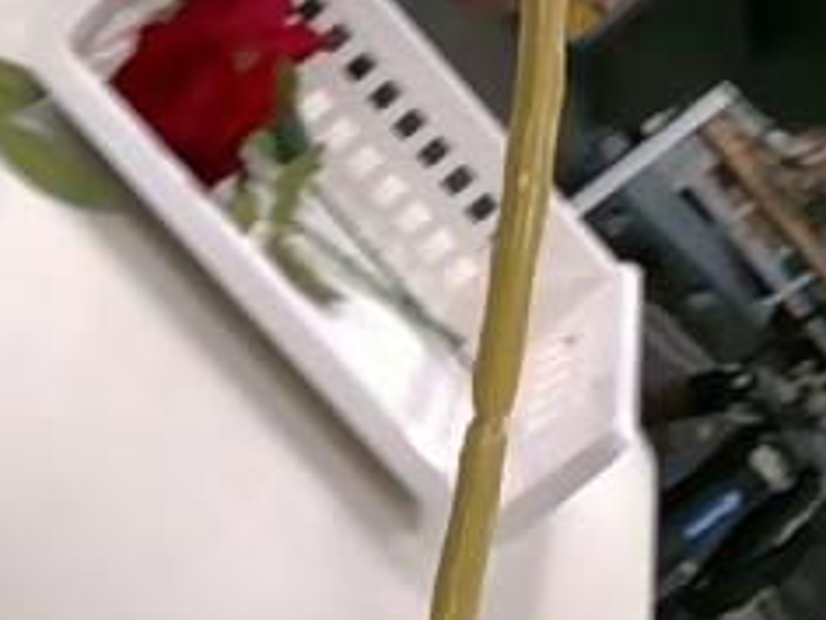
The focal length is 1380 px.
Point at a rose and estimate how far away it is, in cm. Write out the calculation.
Pixel: (211, 68)
Endpoints: (170, 11), (274, 115)
Apparent size = √((274 - 170)² + (115 - 11)²) = 147 px
Real size ≈ 7.6 cm
Depth = focal length · real size / apparent size = 1380 · 7.6 / 147 = 71.3 cm
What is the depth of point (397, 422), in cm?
70.0
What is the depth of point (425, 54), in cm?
90.4
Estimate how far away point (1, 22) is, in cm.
72.4
